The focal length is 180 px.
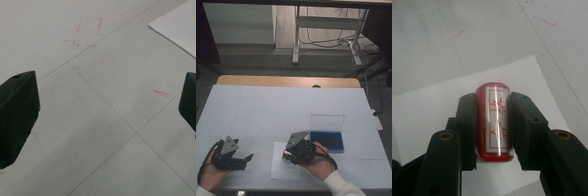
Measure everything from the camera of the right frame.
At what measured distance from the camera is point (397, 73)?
0.541 feet

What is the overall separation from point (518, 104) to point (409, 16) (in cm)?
17.4

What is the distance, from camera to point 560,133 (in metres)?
0.074

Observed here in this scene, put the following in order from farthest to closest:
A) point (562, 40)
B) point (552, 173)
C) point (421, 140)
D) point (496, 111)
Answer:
point (562, 40) > point (421, 140) > point (496, 111) > point (552, 173)

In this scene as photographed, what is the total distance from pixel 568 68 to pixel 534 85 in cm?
4.3

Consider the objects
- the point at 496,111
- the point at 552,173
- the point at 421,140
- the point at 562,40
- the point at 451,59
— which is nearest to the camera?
the point at 552,173

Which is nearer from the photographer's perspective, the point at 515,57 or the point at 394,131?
the point at 394,131

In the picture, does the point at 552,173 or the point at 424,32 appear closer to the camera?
the point at 552,173

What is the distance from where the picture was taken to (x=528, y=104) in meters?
0.090

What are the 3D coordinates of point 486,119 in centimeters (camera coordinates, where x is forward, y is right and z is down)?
(8.9, -0.2, 1.1)

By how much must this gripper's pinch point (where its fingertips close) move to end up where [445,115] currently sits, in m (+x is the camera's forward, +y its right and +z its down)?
(0.042, -0.040, 0.009)

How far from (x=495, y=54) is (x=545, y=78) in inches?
2.20

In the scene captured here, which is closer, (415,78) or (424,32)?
(415,78)

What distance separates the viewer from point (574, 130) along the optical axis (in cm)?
16.2

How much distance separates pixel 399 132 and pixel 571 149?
0.133 m

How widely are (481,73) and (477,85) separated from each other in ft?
0.046

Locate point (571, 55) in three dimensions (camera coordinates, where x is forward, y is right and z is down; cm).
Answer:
(19.2, 8.5, -4.4)

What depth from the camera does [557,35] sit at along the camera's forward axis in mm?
201

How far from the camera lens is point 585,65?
0.189 meters

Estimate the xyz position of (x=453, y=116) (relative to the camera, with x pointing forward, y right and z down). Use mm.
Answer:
(155, -32, 16)

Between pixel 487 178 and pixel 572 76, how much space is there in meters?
0.127

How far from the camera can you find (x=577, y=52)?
194 mm

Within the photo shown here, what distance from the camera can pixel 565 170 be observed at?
56 millimetres

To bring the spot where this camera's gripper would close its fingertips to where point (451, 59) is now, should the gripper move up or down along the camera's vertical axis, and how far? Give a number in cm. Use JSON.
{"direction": "up", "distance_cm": 4.5}

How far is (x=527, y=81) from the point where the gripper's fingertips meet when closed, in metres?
0.075

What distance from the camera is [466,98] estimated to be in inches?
3.92

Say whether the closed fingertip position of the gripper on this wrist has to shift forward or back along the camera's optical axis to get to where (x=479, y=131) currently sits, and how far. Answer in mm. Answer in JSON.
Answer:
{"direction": "back", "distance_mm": 25}
